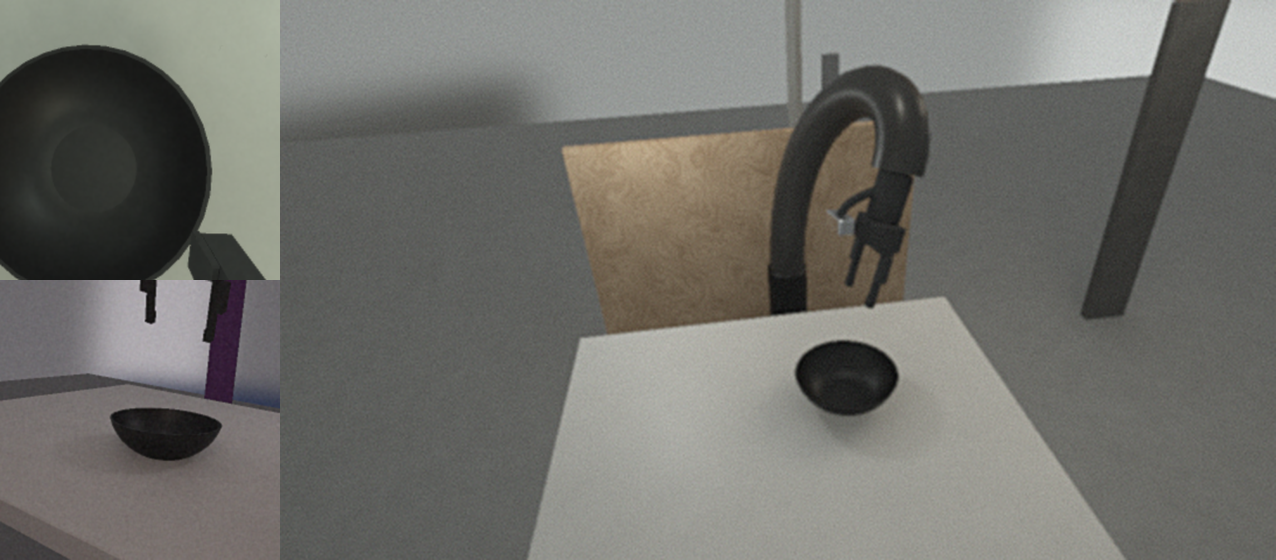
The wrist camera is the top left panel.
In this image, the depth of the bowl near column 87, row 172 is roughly 0.28 m.
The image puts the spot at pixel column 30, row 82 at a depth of 0.26 m.
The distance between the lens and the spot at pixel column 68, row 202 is 0.28 m.
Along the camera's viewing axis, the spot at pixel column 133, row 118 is 0.28 m out.
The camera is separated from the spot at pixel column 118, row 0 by 0.30 m.
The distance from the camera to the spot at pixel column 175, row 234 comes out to 0.24 m.
